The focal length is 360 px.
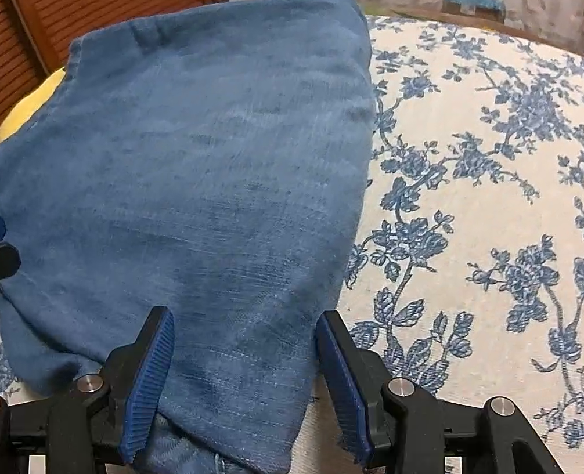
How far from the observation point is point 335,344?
0.322 ft

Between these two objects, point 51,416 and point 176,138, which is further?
point 176,138

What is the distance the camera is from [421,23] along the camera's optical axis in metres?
0.313

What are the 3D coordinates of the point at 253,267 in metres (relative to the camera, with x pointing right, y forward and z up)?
(-0.013, 0.119, -0.010)

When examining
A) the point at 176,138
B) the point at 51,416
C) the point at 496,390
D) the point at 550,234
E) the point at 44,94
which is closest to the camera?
the point at 51,416

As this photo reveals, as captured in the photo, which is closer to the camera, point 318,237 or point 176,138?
point 318,237

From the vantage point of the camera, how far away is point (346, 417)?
8.3 cm

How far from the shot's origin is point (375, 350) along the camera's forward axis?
123 millimetres

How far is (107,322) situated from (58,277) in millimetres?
42

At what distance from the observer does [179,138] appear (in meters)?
0.171

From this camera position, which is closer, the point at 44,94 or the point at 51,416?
the point at 51,416

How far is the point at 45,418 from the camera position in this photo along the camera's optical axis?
0.197 ft

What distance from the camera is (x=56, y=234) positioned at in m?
0.151

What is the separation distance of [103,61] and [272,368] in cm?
27.2

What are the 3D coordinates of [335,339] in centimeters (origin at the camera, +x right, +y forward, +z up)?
(1.3, 10.0, -3.0)

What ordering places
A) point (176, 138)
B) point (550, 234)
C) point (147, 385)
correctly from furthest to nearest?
point (176, 138) > point (550, 234) > point (147, 385)

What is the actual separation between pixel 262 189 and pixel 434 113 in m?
0.139

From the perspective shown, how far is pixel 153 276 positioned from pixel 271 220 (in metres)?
0.049

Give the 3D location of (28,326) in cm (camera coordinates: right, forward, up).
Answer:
(-11.2, 12.0, -4.1)

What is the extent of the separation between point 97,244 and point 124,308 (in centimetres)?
3.9

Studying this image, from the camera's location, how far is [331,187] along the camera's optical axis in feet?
0.454

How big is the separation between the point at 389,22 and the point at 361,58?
0.192 meters

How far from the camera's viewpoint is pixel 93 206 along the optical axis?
0.153m
